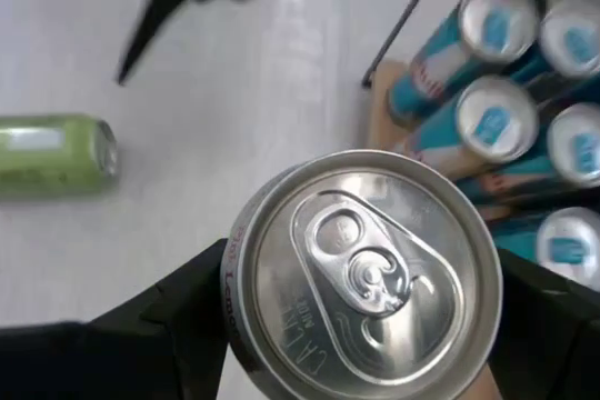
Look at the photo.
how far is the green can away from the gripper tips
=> roughly 28 cm
